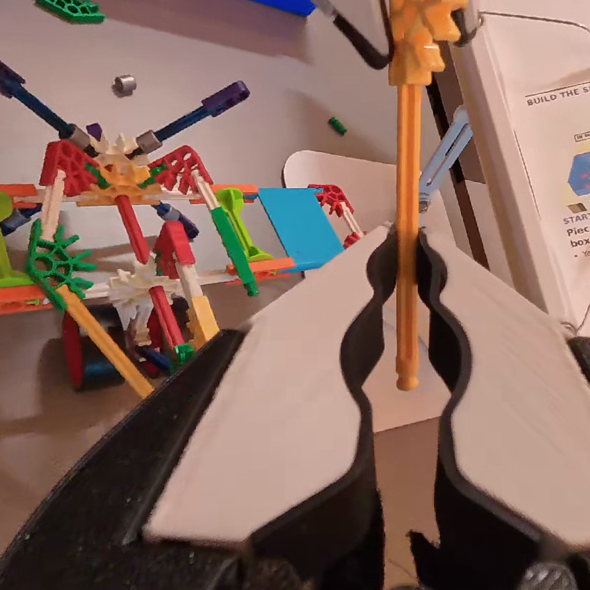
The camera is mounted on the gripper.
Q1. In this image, is point (541, 232) over 10 centimeters away from the camera? True or false?
A1. True

Q2. Determine whether point (352, 505) is located at a distance greater than 10 centimeters from the camera. True or false?
A2. False

Q3. Taking depth into account, what's the distance between point (129, 346) and point (541, 232)? Round it.
A3. About 22 centimeters

Q4. Where along the depth axis is point (265, 484), counting from the camera? Round it.
A4. About 7 centimeters

